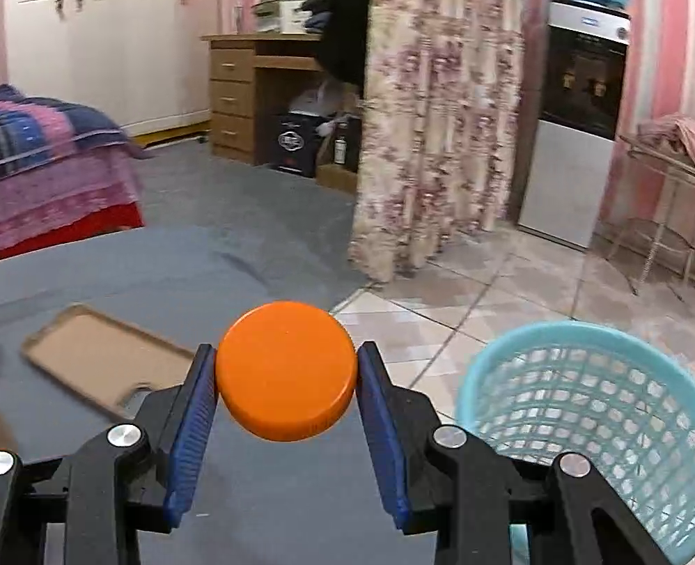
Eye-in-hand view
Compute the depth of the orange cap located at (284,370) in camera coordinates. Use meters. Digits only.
0.11
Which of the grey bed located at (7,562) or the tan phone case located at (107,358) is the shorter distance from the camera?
grey bed
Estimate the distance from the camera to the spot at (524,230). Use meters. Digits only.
1.82
